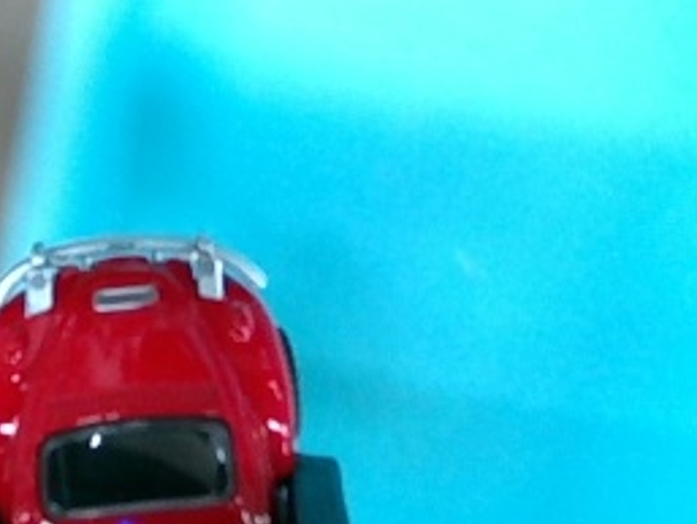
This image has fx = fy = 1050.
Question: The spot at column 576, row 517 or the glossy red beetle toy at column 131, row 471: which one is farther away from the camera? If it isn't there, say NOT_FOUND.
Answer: The spot at column 576, row 517.

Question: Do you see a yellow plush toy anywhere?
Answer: No.

